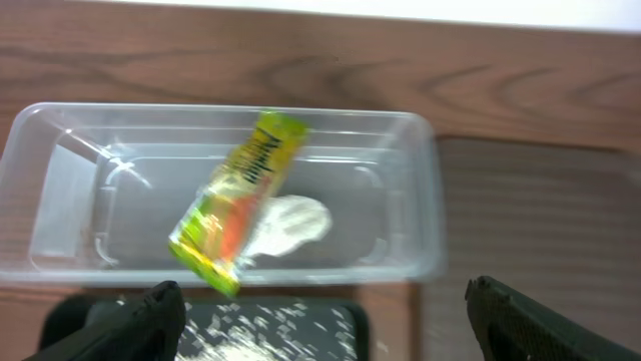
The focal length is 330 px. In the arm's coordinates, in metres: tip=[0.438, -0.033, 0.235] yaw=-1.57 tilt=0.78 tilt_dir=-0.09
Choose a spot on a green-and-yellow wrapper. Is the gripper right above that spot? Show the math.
Green-and-yellow wrapper: pixel (207, 237)
Spot straight below the gripper: (298, 290)
Error right in the image ≈ -0.067 m
Error up in the image ≈ 0.035 m
Image right, in the arm's axes = (cos(yaw), sin(yaw)) = (cos(-1.57), sin(-1.57)) = (0.001, -1.000)
Image up, in the arm's axes = (-sin(yaw), cos(yaw)) = (1.000, 0.001)
Move = error right × image right + error up × image up = -0.067 × (0.001, -1.000) + 0.035 × (1.000, 0.001) = (0.035, 0.067) m
Target = tip + move = (0.438, -0.033) + (0.035, 0.067) = (0.473, 0.034) m
Distance to move = √(0.035² + 0.067²) = 0.076 m
Lined up (within 0.02 m)? 0.076 ≥ 0.02, so no
